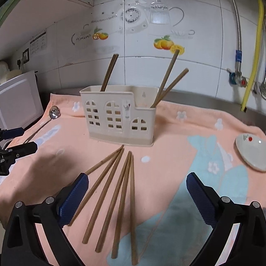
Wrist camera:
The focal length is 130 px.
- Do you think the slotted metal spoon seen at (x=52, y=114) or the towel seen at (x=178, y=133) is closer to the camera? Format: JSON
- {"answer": "towel"}
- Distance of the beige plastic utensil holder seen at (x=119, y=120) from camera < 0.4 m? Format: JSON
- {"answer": true}
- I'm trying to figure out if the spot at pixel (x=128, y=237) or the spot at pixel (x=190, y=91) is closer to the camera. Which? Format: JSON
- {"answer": "spot at pixel (x=128, y=237)"}
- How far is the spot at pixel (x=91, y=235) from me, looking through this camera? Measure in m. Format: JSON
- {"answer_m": 0.143}
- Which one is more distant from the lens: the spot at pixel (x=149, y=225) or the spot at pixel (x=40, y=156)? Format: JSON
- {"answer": "spot at pixel (x=40, y=156)"}
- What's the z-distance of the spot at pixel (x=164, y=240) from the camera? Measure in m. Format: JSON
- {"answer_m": 0.137}
